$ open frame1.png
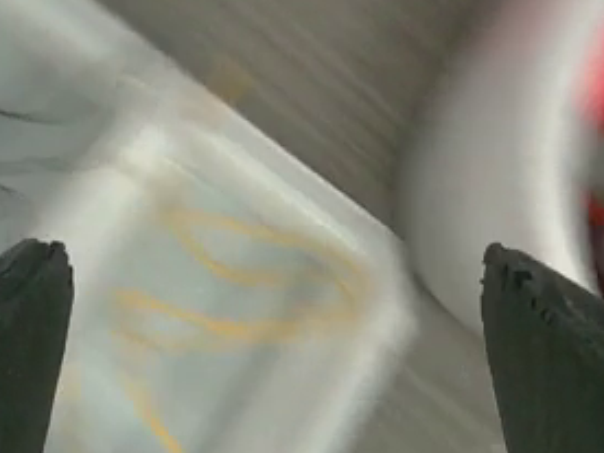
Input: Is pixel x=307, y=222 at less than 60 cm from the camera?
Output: Yep.
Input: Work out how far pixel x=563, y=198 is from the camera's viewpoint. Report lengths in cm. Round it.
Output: 29 cm.
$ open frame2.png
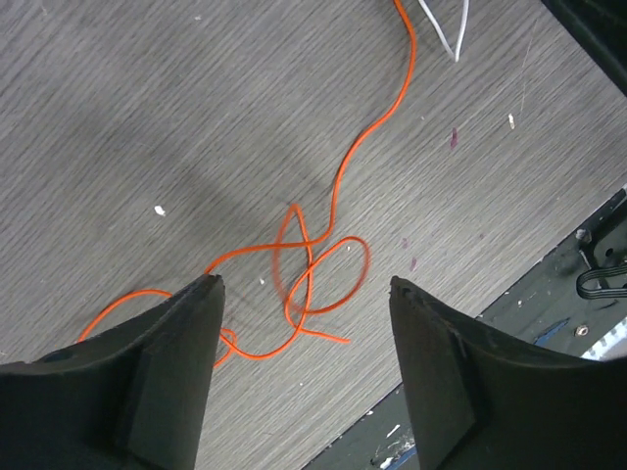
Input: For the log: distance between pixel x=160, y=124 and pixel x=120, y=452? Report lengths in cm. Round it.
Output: 13 cm.
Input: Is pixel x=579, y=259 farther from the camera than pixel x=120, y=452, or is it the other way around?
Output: Pixel x=579, y=259.
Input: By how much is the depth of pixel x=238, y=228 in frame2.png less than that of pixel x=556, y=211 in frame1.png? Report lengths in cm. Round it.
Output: 10 cm.
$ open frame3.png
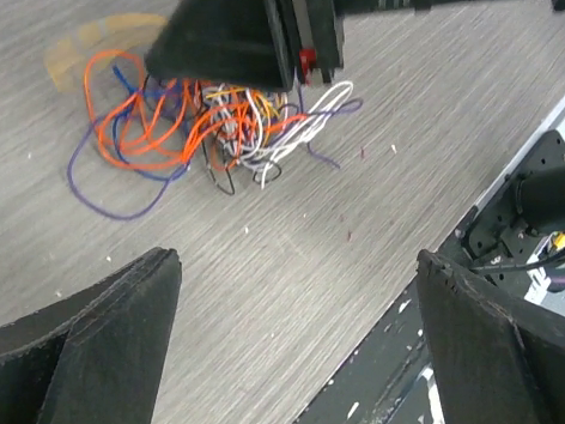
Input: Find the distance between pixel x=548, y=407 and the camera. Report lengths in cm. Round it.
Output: 7 cm.
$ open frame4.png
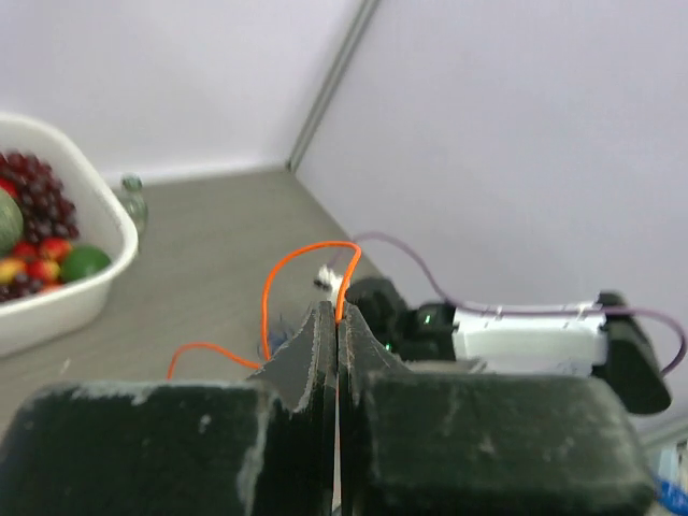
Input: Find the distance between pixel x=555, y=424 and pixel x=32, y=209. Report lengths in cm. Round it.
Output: 76 cm.
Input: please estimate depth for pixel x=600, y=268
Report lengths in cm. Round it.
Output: 76 cm.
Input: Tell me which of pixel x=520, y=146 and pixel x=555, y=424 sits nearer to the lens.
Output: Pixel x=555, y=424.
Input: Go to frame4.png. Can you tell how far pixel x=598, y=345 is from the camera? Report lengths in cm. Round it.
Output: 48 cm.
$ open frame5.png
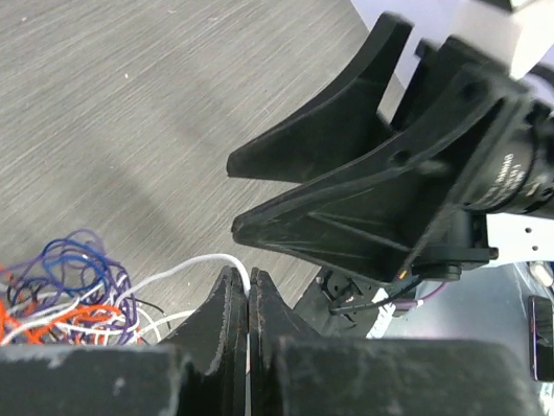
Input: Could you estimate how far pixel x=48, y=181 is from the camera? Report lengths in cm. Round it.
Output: 32 cm.
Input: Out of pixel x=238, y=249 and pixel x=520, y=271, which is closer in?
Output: Pixel x=238, y=249.
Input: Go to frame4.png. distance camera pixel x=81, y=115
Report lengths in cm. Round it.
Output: 71 cm.
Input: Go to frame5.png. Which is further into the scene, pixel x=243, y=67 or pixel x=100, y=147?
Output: Pixel x=243, y=67.
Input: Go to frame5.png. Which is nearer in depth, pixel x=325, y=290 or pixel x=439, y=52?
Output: Pixel x=439, y=52.
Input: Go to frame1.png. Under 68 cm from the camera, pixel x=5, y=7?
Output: Yep.
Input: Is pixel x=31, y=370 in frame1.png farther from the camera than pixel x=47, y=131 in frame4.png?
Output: Nope.
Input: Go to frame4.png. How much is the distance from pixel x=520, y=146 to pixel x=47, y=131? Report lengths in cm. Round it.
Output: 81 cm.
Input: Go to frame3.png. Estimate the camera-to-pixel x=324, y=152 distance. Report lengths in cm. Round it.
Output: 38 cm.
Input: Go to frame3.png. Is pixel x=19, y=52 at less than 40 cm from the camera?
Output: Yep.
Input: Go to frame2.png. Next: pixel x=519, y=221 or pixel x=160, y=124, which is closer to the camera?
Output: Pixel x=160, y=124.
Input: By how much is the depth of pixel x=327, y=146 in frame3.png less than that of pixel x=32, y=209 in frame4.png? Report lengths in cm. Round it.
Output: 23 cm.
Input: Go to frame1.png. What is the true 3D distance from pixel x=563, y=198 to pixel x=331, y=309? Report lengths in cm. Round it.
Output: 12 cm.
